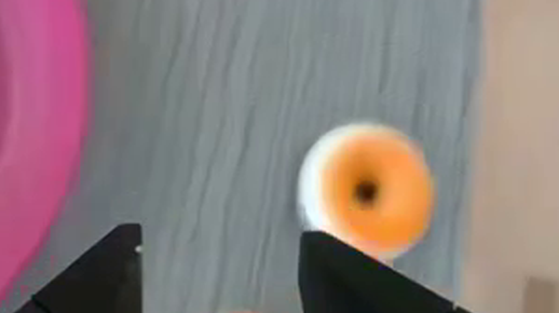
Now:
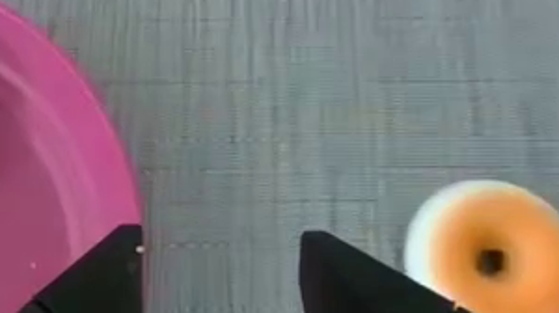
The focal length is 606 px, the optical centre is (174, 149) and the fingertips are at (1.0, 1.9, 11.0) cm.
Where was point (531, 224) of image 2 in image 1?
[403, 165]
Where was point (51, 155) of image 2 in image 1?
[9, 18]
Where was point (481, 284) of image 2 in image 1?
[356, 209]
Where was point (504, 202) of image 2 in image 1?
[385, 144]
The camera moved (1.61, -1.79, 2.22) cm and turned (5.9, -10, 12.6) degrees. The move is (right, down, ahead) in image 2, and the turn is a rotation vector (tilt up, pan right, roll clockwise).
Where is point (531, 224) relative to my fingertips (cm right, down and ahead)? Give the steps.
Match in image 1: (403, 165)
Lens distortion: small
Without the rotation = (403, 165) rotated by (-5.9, 10, -12.6) degrees = (539, 164)
Shift in y = 164 - 224 = -60 px
Pixels from centre = 164 - 149 = 15 px
Depth = (focal length × move down - pixels from centre × move ahead) / shift = (606 × (-1.79) - 15 × 2.22) / (-60) = (-1084.74 - 33.3) / (-60) = -1118.04 / (-60) = 18.6 cm
Right of the camera = (x - centre x) × depth / focal length = (531 - 174) × 18.6 / 606 = 11.0 cm
Down from the camera = (y - centre y) × depth / focal length = (224 - 149) × 18.6 / 606 = 2.3 cm
Offset = (right, down, depth) - fingertips = (11.0, 2.3, 18.6) - (1.0, 1.9, 11.0) = (10.0, 0.4, 7.6) cm
Would the fingertips close on that exact spot? no
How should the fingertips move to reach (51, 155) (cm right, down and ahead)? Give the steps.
Match in image 1: (9, 18)
Lens distortion: small
Without the rotation = (9, 18) rotated by (-5.9, 10, -12.6) degrees = (103, 111)
Shift in x = 103 - 51 = 52 px
Pixels from centre = 103 - 174 = -71 px
Depth = (focal length × move right - pixels from centre × move ahead) / shift = (606 × 1.61 - (-71) × 2.22) / 52 = (975.66 - (-157.62)) / 52 = 1133.28 / 52 = 21.8 cm
Right of the camera = (x - centre x) × depth / focal length = (51 - 174) × 21.8 / 606 = -4.4 cm
Down from the camera = (y - centre y) × depth / focal length = (155 - 149) × 21.8 / 606 = 0.2 cm
Offset = (right, down, depth) - fingertips = (-4.4, 0.2, 21.8) - (1.0, 1.9, 11.0) = (-5.4, -1.7, 10.8) cm
Would the fingertips close on that exact spot? no
